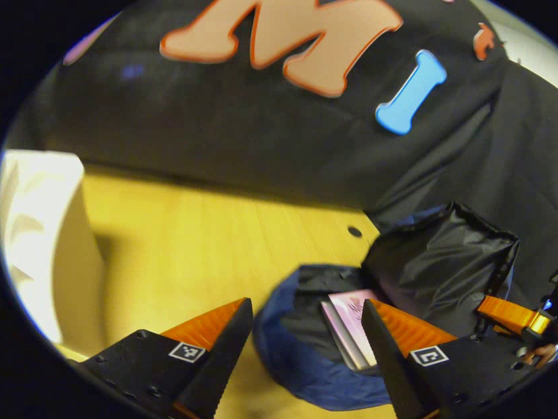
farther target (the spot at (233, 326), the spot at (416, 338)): the spot at (233, 326)
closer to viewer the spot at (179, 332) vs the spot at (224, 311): the spot at (179, 332)
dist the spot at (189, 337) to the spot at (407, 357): 10.4 cm
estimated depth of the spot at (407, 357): 5.7 cm
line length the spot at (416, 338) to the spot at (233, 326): 10.0 cm
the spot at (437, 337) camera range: 6.5 cm
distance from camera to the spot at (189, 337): 8.4 cm
